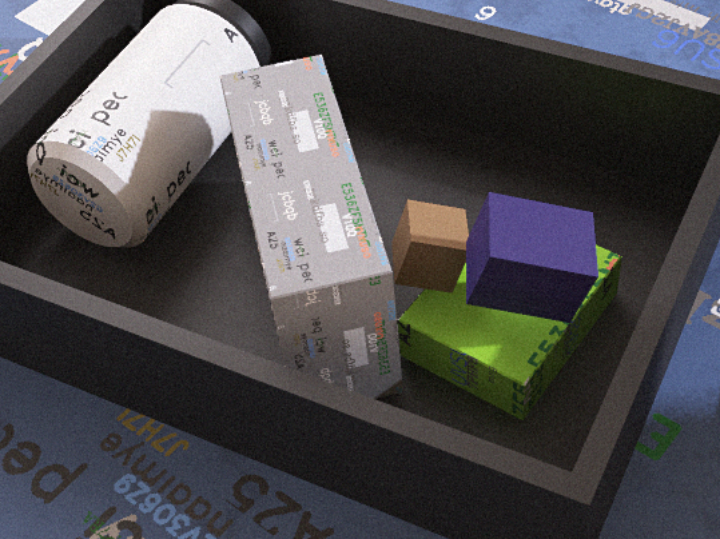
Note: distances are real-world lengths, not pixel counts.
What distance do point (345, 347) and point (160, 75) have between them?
0.653ft

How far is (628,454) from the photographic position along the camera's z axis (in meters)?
0.523

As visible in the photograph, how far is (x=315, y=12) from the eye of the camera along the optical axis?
678 mm

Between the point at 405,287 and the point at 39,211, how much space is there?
22.3cm

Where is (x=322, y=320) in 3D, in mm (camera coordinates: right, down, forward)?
(-17, 23, 515)

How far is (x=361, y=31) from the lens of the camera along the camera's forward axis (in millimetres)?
672

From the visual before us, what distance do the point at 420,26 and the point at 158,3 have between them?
185 millimetres

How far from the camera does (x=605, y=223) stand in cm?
63.3

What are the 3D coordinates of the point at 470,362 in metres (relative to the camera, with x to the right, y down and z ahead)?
(0.053, 0.044, 0.547)

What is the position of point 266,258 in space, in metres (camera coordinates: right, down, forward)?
(-0.041, -0.005, 0.512)

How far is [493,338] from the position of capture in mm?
550

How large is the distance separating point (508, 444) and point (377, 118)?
243mm

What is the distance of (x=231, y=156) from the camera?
69.2 centimetres

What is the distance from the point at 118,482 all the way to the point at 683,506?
0.868 ft

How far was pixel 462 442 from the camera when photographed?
465 millimetres

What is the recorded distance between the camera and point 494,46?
2.077ft

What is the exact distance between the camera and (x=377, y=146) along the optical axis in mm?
688

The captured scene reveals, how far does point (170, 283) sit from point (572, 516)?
272mm
